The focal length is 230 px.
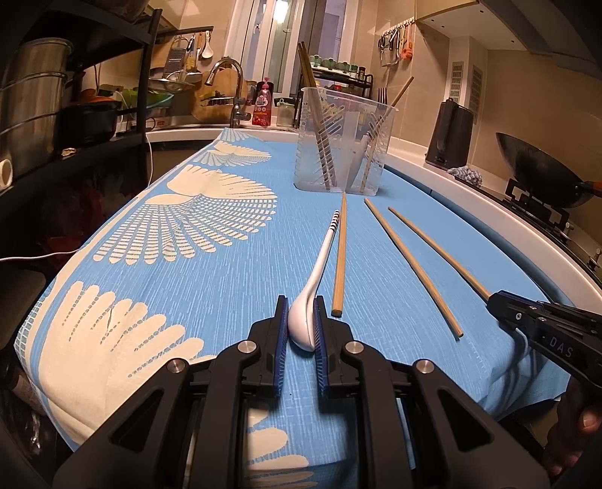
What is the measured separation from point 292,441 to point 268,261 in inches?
4.98

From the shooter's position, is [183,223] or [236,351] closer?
[236,351]

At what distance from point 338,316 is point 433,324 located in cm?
6.7

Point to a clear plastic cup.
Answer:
[342, 143]

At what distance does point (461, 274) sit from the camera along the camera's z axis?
7.46 inches

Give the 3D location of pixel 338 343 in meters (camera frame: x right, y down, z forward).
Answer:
(0.014, 0.038, 0.083)

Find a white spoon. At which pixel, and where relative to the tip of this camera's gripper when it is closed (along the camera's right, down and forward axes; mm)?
[320,263], offset (14, -21, 38)

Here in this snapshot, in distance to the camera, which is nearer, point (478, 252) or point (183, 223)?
point (183, 223)

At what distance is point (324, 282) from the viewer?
0.159 m

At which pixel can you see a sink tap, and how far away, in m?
[237,100], 0.993 m

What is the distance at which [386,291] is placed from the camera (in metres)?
0.156

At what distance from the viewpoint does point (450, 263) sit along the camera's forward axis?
0.204m

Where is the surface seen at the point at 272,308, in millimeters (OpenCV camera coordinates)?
(-17, 37, 132)

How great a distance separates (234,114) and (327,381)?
1256mm

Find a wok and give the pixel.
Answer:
(538, 173)

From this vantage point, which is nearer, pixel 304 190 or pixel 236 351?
pixel 236 351

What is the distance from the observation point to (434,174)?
44.0 centimetres

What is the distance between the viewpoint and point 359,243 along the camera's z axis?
214 mm

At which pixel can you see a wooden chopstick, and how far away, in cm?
[339,256], 18.7 cm

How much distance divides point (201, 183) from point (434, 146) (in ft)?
2.394

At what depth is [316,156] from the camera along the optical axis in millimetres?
326

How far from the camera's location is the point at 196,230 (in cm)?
19.3
